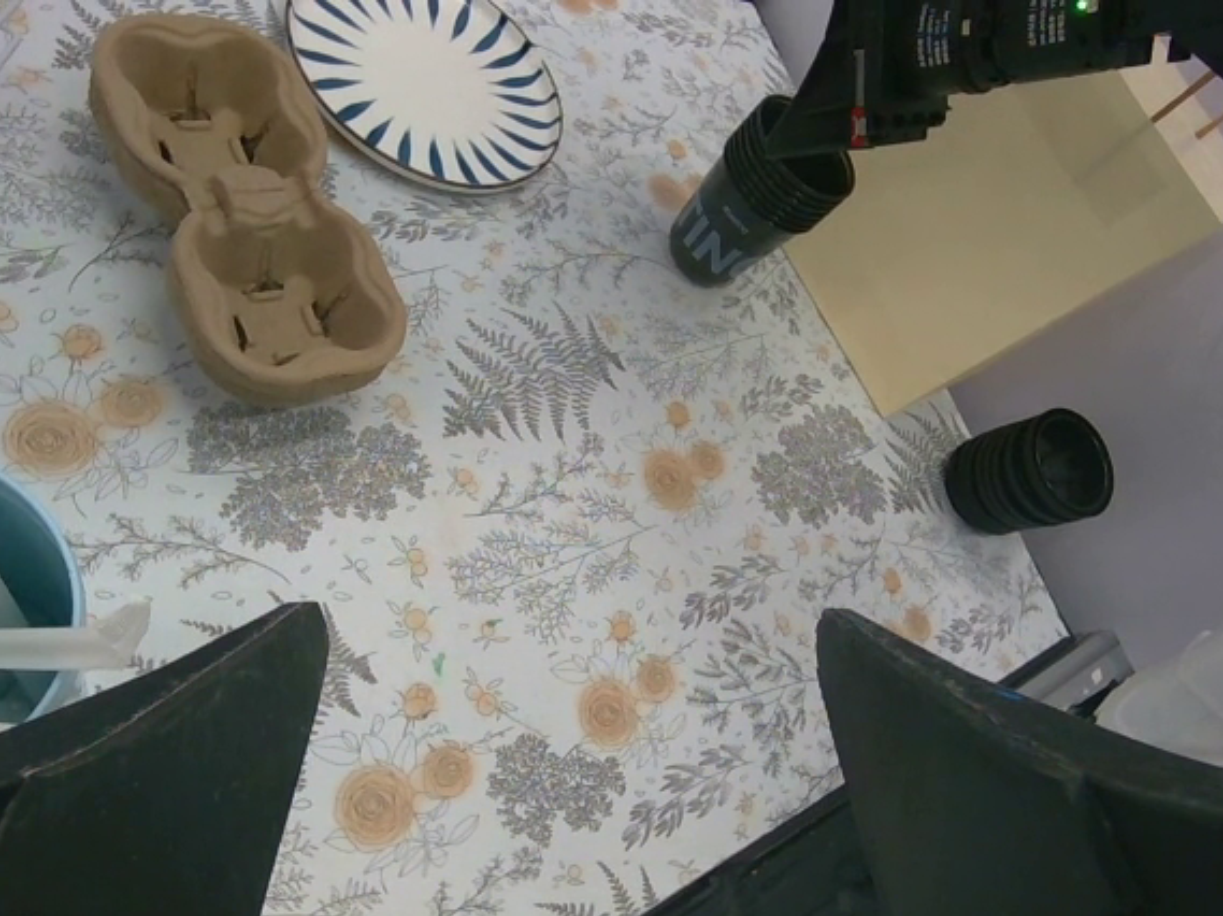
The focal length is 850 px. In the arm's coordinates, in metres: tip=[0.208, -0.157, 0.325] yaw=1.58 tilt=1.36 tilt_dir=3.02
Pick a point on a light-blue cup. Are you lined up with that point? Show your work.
Light-blue cup: at (22, 538)
Where the gripper would land if lowered vertically: (242, 809)
Gap right in the picture ~ -0.103 m
Gap up in the picture ~ 0.064 m
Picture right, in the arm's axes = (cos(yaw), sin(yaw)) = (cos(1.58), sin(1.58)) = (-0.009, 1.000)
Picture up, in the arm's axes = (-sin(yaw), cos(yaw)) = (-1.000, -0.009)
Move = gap right * picture right + gap up * picture up = -0.103 * (-0.009, 1.000) + 0.064 * (-1.000, -0.009) = (-0.063, -0.104) m
New position = tip + move = (0.208, -0.157) + (-0.063, -0.104) = (0.145, -0.261) m
Length of the move = sqrt((-0.063)**2 + (-0.104)**2) = 0.122 m
Lined up (within 0.02 m)? 0.122 >= 0.02, so no
